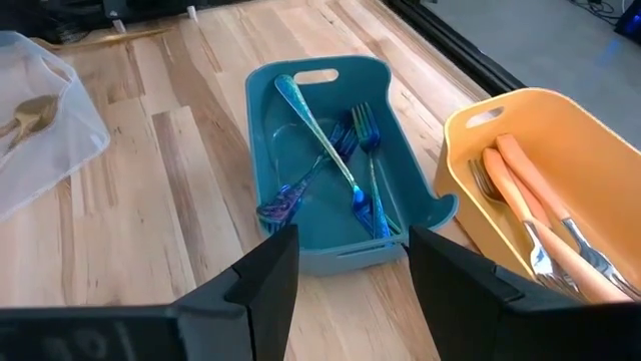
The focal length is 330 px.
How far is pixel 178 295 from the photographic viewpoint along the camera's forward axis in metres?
0.263

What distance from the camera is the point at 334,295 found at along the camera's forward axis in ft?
0.884

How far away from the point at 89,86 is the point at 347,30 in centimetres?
36.4

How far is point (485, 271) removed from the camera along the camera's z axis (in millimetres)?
71

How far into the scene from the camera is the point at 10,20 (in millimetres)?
433

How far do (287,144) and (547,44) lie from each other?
2.452 metres

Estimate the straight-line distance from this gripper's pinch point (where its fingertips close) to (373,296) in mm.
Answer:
181

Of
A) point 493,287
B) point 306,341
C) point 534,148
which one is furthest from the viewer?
point 534,148

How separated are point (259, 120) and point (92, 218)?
0.180 m

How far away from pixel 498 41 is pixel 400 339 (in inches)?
92.74

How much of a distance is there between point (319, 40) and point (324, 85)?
0.181 m

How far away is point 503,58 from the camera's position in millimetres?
1981

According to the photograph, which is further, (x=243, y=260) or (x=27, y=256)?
(x=27, y=256)

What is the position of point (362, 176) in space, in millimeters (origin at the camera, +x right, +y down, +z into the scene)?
(37, -3, 338)

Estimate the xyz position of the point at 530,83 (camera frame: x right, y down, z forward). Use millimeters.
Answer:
(1165, -551, 1846)

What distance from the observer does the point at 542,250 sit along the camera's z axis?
0.821ft

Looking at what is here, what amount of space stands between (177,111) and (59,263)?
7.70 inches

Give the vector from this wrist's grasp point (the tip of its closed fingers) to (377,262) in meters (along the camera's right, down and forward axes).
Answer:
(0.030, 0.048, 0.152)

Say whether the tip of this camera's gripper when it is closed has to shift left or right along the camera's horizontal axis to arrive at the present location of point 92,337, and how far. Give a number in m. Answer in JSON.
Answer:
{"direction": "left", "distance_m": 0.037}

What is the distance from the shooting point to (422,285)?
93 mm

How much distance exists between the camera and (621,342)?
37 millimetres

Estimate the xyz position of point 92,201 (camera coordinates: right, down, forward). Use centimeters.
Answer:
(-22.5, 2.0, 31.0)

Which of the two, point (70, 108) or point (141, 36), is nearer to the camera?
point (70, 108)

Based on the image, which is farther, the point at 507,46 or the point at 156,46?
the point at 507,46

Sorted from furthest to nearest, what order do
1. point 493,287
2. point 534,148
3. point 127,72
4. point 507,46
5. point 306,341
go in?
1. point 507,46
2. point 127,72
3. point 534,148
4. point 306,341
5. point 493,287

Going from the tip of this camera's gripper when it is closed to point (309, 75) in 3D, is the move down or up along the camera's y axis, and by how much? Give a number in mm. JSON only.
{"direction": "up", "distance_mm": 128}

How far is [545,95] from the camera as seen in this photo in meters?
0.311
